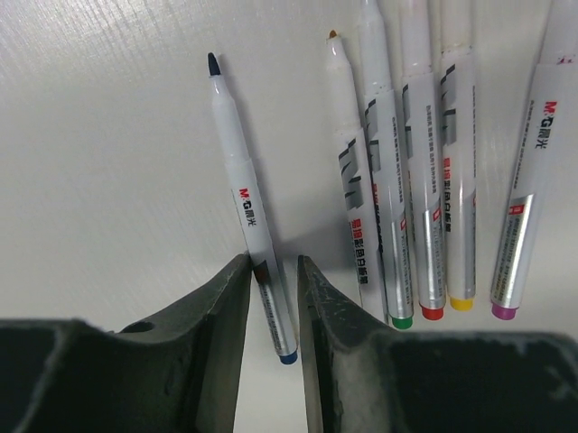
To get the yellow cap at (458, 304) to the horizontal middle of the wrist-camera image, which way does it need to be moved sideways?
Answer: Left.
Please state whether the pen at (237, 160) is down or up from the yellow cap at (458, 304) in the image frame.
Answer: Up.
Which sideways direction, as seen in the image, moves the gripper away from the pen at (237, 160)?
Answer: Right.
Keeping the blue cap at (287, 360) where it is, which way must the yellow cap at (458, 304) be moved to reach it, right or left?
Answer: Left.
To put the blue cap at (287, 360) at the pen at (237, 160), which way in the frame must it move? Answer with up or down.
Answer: Up.
